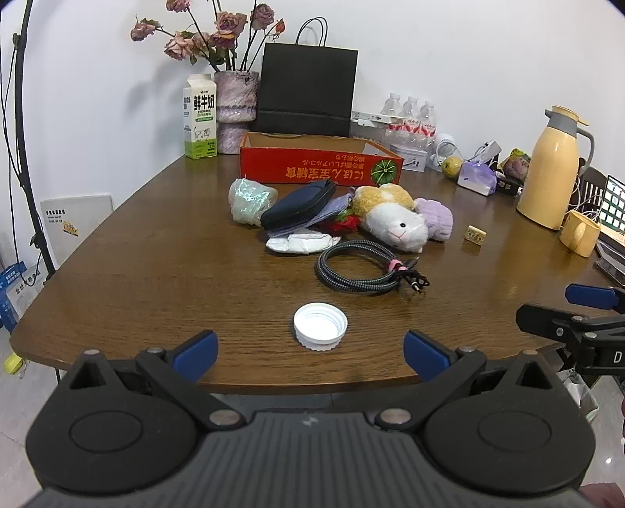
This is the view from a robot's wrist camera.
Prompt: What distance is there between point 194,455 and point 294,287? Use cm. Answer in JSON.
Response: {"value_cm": 24.0}

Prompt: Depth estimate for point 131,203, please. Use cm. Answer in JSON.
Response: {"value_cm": 43.7}

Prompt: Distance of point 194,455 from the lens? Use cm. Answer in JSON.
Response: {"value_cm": 4.5}

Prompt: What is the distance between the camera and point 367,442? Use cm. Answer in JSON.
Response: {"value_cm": 5.1}

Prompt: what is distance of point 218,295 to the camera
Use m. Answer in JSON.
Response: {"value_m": 0.264}

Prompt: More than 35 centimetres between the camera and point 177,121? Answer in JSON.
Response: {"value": true}

